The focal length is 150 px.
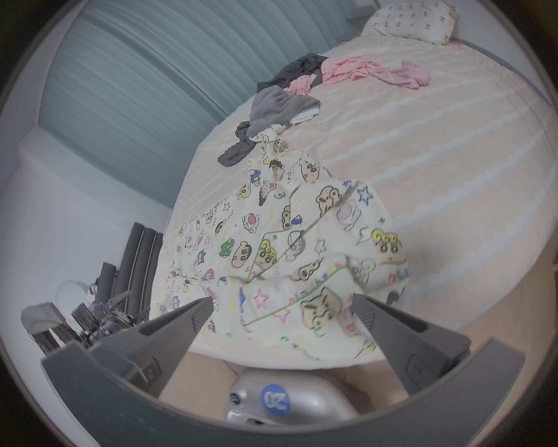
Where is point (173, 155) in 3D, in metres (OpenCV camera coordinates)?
(-1.235, -0.792, 1.444)

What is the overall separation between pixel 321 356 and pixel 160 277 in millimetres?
669

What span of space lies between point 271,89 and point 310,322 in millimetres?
585

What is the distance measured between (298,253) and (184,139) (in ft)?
5.914

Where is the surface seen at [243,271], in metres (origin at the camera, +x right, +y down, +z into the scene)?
(-0.062, 0.085, 0.257)

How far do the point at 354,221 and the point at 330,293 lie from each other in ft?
0.318

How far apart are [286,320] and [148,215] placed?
8.080 ft

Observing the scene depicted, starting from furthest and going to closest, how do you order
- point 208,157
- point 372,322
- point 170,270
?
point 208,157 > point 170,270 > point 372,322

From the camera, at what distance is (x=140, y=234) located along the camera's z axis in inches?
60.27

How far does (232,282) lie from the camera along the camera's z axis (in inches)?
9.26

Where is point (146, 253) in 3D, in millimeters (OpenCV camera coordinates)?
(-1697, 380, 1526)

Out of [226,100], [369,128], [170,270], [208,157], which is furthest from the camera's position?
[226,100]

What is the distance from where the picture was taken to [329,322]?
0.436 ft

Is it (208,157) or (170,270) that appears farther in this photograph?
(208,157)

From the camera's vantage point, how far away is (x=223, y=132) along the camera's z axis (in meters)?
0.812

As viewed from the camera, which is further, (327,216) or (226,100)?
(226,100)

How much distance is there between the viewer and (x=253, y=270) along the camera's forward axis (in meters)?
0.229

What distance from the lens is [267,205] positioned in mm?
279

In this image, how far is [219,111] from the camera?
1179 mm

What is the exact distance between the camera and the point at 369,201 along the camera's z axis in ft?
0.578

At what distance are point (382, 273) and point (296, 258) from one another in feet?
0.383

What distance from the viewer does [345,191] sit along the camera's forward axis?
7.50 inches

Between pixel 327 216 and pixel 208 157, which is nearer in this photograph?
pixel 327 216
